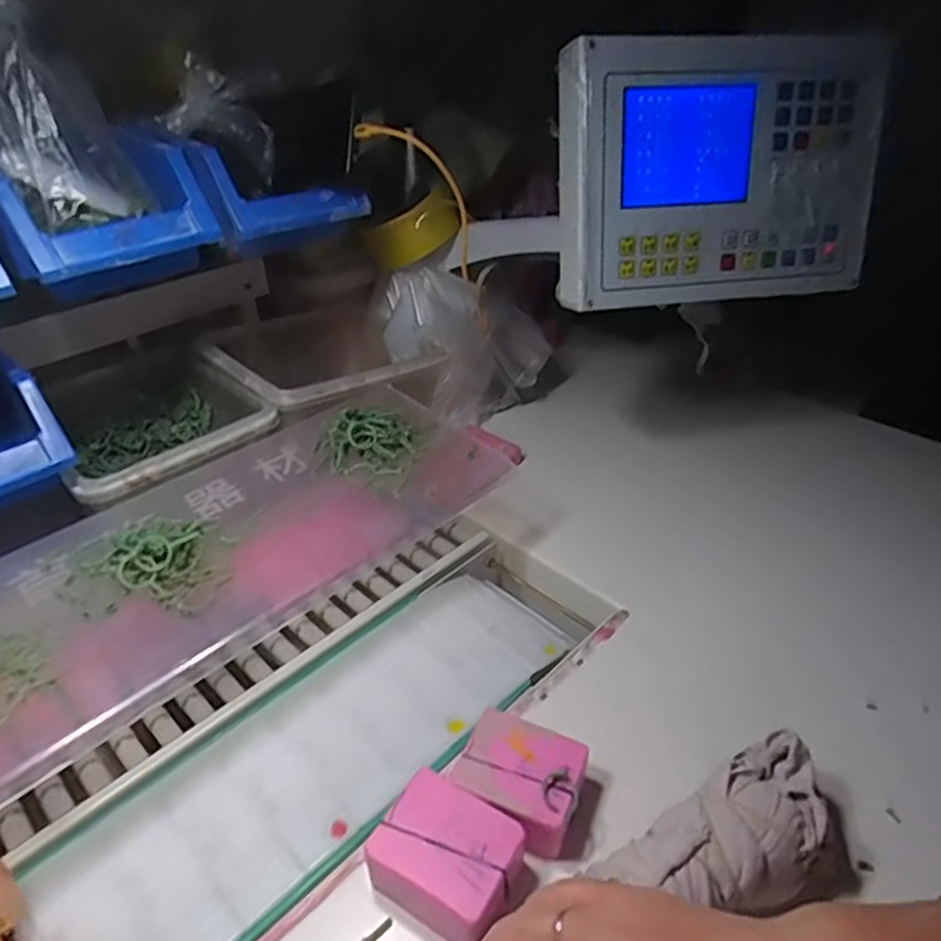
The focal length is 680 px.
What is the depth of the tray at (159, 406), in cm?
59.0
